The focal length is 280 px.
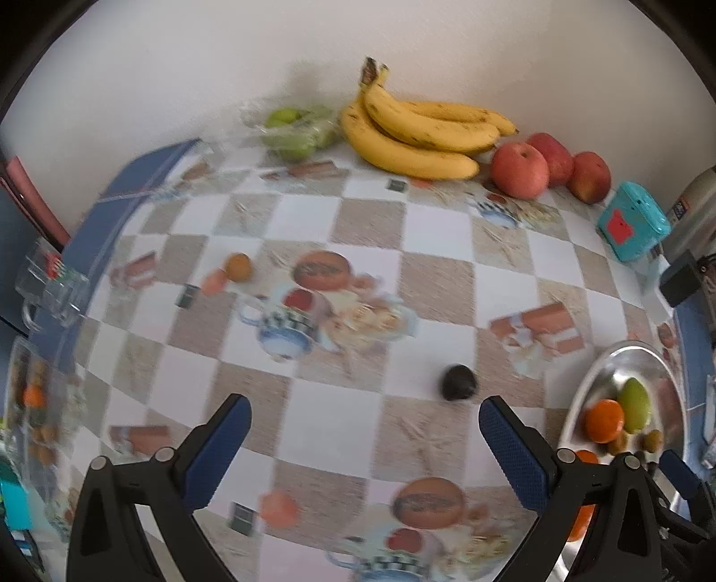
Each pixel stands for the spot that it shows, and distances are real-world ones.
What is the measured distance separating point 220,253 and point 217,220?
4.9 centimetres

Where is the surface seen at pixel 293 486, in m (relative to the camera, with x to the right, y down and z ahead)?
(-0.047, 0.118, 0.158)

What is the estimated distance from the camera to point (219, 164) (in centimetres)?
31.7

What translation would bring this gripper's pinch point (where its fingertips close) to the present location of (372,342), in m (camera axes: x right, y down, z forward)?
(0.008, -0.015, 0.072)

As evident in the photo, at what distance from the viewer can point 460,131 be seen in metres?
0.23

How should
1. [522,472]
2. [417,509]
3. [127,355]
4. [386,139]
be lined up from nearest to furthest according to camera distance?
[522,472] < [417,509] < [127,355] < [386,139]

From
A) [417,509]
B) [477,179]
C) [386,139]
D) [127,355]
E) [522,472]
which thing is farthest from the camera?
[477,179]

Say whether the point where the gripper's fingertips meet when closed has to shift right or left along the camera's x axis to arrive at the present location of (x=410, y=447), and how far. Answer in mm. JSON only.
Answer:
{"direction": "right", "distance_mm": 32}

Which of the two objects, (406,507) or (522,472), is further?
(406,507)

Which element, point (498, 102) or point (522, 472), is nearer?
point (522, 472)

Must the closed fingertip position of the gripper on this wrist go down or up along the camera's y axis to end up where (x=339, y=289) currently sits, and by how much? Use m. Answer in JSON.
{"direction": "up", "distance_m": 0.056}

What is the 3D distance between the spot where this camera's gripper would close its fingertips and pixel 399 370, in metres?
0.07

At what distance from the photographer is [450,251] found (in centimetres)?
23.3

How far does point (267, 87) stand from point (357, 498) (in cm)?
52.1

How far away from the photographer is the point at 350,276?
226 millimetres

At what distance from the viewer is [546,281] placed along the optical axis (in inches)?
8.63

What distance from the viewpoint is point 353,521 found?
14.7 cm

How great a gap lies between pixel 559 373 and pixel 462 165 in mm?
231

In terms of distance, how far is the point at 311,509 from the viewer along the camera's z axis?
0.15m

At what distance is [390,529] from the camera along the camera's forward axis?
14.4 centimetres

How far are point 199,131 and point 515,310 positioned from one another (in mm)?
579

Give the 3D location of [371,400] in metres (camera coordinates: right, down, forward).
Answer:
(0.006, 0.059, 0.185)

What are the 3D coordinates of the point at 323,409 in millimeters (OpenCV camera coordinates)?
(-28, 65, 183)

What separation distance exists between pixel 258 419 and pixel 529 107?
49.8 centimetres

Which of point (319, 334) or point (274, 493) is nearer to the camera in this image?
point (274, 493)

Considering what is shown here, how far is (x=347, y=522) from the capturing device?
147mm

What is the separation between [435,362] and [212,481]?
0.16 meters
